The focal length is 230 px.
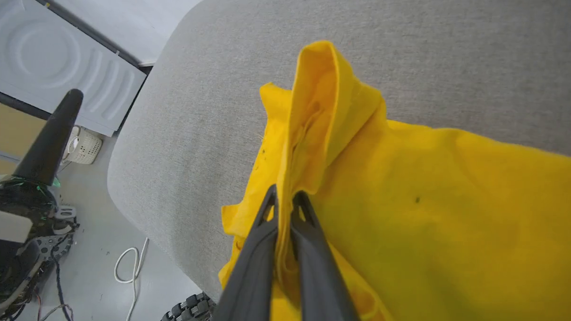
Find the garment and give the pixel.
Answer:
[316,115]

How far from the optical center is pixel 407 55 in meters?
0.18

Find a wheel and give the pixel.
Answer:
[186, 313]

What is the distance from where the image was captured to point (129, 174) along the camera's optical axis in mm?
375

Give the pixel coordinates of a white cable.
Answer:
[132, 270]

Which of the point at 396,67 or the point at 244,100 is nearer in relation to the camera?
the point at 396,67

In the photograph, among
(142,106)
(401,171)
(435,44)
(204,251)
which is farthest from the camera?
(142,106)

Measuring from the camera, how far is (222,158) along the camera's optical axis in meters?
0.26

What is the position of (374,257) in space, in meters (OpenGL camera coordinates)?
(0.048, -0.053, -0.126)

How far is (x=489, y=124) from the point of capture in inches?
5.46

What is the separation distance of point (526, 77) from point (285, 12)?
254mm

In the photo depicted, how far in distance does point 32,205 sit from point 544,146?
34.3 centimetres

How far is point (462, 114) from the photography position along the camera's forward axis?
14.8 cm

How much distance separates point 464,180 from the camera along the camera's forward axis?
122mm

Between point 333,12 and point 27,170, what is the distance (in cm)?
30.7

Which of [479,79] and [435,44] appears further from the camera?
[435,44]

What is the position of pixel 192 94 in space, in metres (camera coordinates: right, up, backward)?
(-0.132, 0.094, -0.328)

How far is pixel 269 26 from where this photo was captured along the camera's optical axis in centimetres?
29.5

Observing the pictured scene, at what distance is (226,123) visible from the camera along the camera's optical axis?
0.879 feet

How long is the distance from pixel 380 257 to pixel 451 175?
0.06 meters
